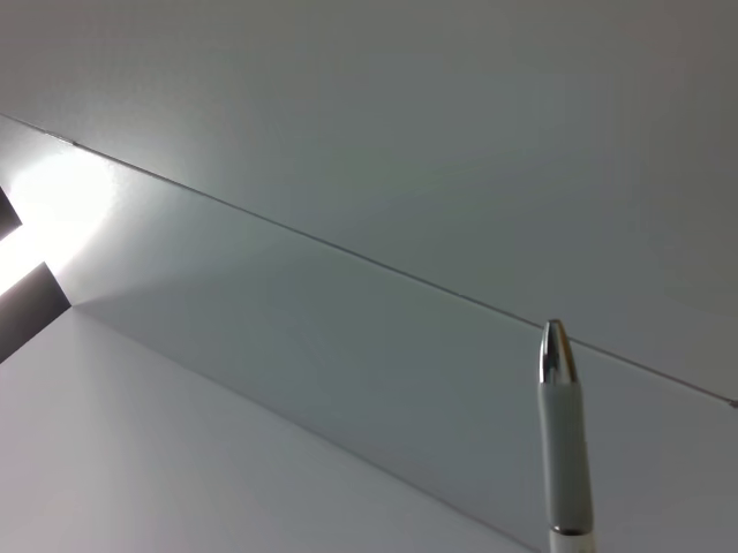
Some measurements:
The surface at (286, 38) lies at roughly 48 cm from the camera.
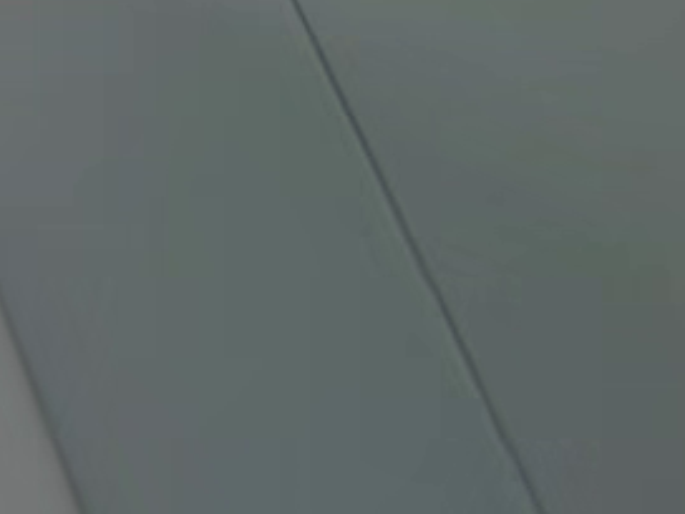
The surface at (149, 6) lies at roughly 80 cm from the camera.
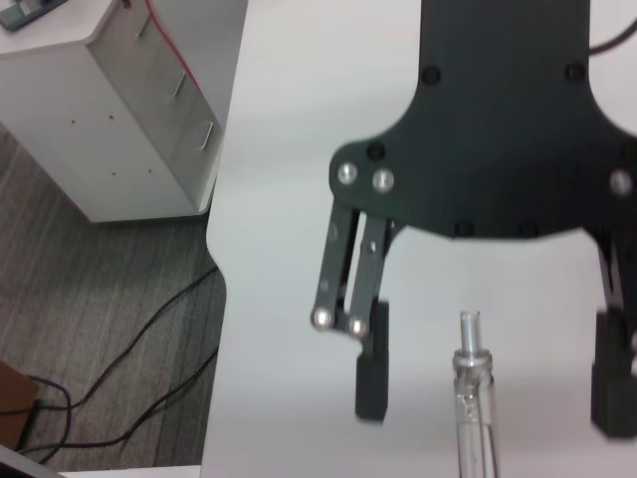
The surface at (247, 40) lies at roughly 60 cm from the camera.
